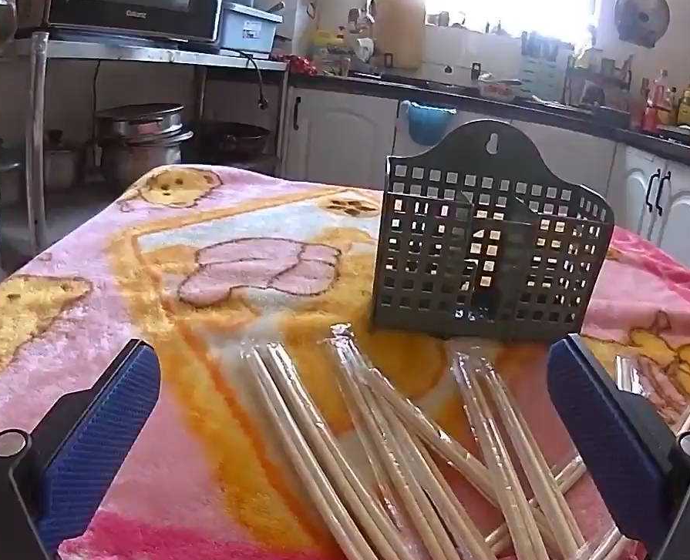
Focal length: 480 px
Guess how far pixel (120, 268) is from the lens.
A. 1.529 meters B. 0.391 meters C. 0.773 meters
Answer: B.
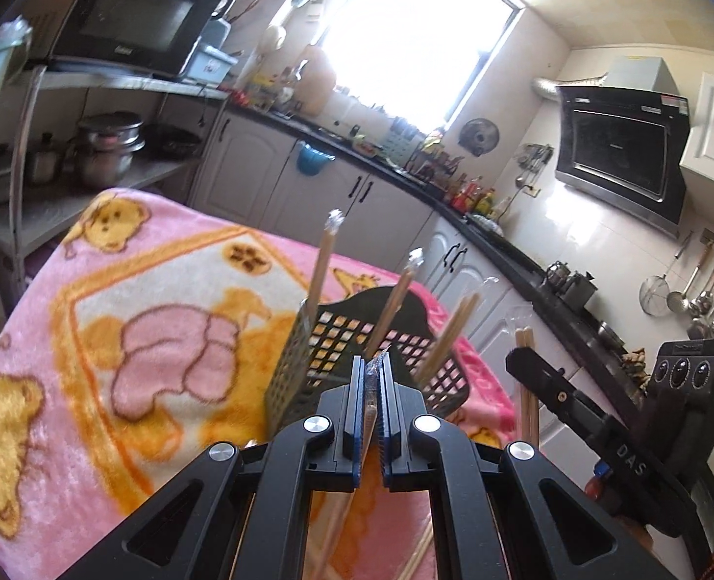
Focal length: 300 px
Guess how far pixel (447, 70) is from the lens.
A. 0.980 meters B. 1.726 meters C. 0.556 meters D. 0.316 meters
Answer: B.
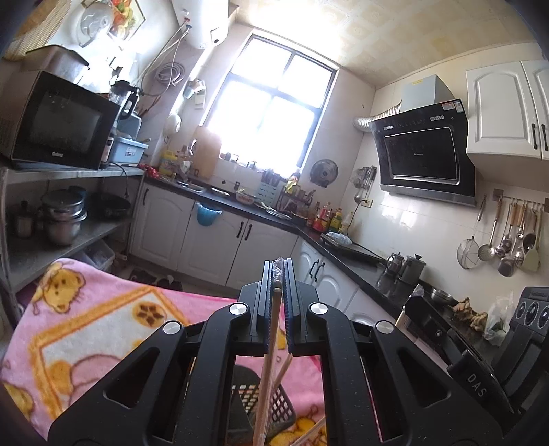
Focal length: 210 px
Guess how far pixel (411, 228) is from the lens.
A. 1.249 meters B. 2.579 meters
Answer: A.
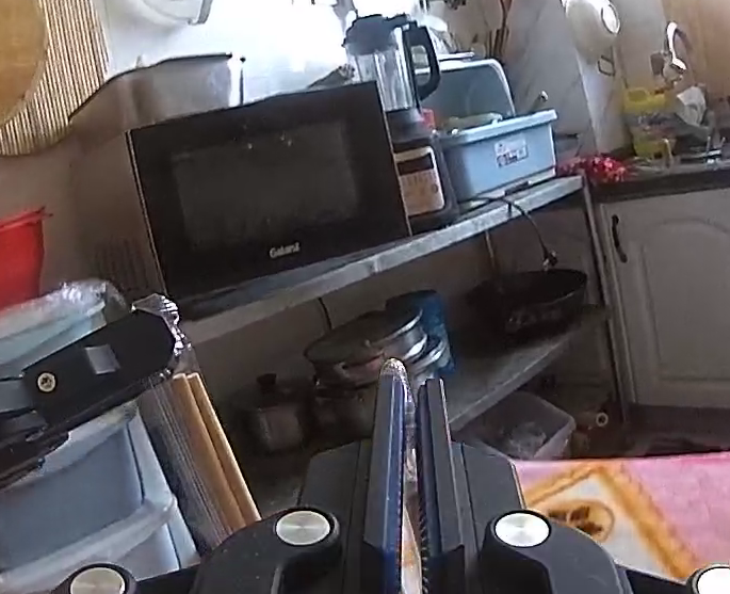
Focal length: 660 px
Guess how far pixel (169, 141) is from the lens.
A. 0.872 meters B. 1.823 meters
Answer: A.
